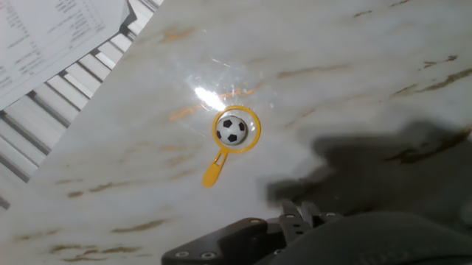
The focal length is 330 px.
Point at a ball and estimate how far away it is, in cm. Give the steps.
Position in the image: (234, 129)
Edge pixels: (217, 121), (244, 139)
Size in the image = sqrt((244 - 217)^2 + (139 - 121)^2) = 32 px
Real size: about 3.8 cm
Depth = focal length * real size / size in the image = 330 * 3.8 / 32 = 39.2 cm
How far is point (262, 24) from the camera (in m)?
0.409
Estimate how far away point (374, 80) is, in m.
0.406
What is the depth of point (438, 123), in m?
0.406
